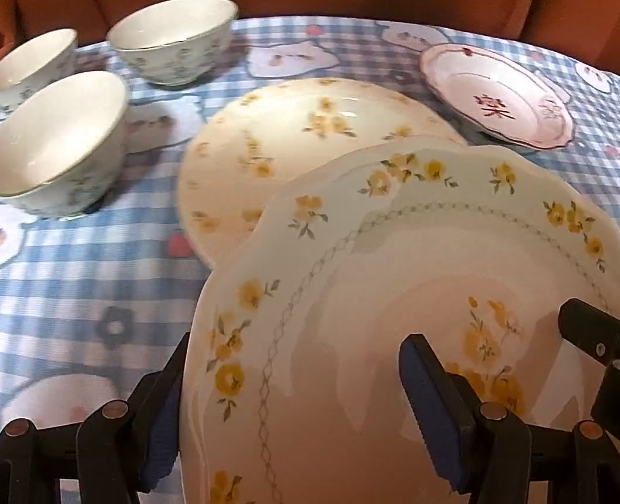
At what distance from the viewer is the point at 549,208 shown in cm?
14.1

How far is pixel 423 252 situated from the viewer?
0.142m

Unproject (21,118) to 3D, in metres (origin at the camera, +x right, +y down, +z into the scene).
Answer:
(-0.228, -0.104, 0.203)

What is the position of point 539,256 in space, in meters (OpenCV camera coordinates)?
(0.107, 0.003, 0.144)

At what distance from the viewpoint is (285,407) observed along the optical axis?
0.107m

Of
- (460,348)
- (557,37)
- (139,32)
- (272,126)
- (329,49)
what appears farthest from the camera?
(557,37)

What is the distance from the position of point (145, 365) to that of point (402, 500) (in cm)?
15.5

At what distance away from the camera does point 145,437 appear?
6.7cm

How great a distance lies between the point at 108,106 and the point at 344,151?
183 millimetres

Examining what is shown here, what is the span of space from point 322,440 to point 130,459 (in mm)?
65

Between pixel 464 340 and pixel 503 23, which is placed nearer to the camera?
pixel 464 340

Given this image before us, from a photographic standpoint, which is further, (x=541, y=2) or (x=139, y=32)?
(x=541, y=2)

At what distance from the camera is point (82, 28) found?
35.0 cm

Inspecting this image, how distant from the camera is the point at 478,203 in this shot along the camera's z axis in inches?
5.81

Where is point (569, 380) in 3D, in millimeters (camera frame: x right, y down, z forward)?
(115, 57, 122)

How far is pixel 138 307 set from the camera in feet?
0.672

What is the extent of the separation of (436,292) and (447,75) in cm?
29.7

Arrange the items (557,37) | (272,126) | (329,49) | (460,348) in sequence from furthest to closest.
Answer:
(557,37), (329,49), (272,126), (460,348)

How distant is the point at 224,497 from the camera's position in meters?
0.080

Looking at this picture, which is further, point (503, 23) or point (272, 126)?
point (503, 23)

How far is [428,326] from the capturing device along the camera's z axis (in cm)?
13.2

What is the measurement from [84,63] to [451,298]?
19.18 inches

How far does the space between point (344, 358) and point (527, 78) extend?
0.395 metres
